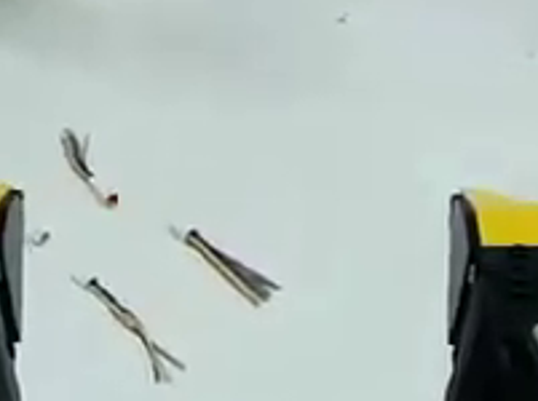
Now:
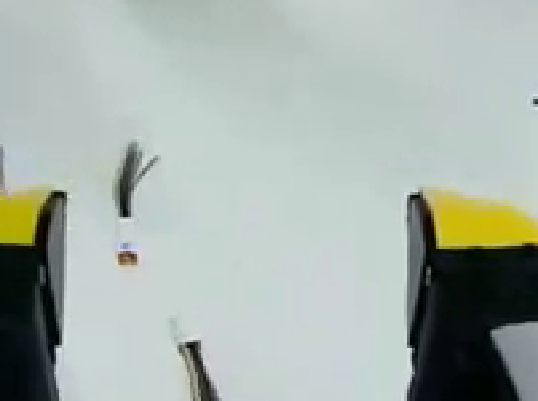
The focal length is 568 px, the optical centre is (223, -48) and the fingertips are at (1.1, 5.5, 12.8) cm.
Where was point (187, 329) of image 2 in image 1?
[183, 226]
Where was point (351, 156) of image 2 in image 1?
[228, 98]
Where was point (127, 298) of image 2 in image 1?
[118, 231]
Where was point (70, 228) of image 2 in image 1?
[28, 225]
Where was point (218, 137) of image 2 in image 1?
[123, 110]
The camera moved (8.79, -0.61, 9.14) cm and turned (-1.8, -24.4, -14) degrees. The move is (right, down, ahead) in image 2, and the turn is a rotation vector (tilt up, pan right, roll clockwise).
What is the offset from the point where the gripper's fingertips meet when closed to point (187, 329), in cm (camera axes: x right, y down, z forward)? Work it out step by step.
Match in image 1: (183, 226)
Lens distortion: noticeable, but triangulation still works here
Corrected for the turn = (183, 226) rotated by (1.8, 24.4, 14) degrees = (363, 226)
Parallax in x = 363 − 187 = 176 px
Pixels from centre = 363 − 223 = 140 px
Depth = (focal length × move right − pixels from centre × move ahead) / parallax = (568 × 8.79 − 140 × 9.14) / 176 = (4992.72 − 1279.6) / 176 = 3713.12 / 176 = 21.1 cm
Right of the camera ≈ -1.6 cm
Down from the camera ≈ 16.7 cm
Offset = (right, down, depth) − fingertips = (-1.6, 16.7, 21.1) − (1.1, 5.5, 12.8) = (-2.7, 11.2, 8.3) cm
Would closing now pinch that exact spot? no
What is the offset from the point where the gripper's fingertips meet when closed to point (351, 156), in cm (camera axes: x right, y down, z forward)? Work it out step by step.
Match in image 1: (228, 98)
Lens distortion: too large to triangulate
Estimated depth ≈ 34.8 cm
Right of the camera ≈ 8.4 cm
Down from the camera ≈ 13.4 cm
Offset = (right, down, depth) − fingertips = (8.4, 13.4, 34.8) − (1.1, 5.5, 12.8) = (7.3, 7.9, 22.0) cm
Would closing now pinch that exact spot? no
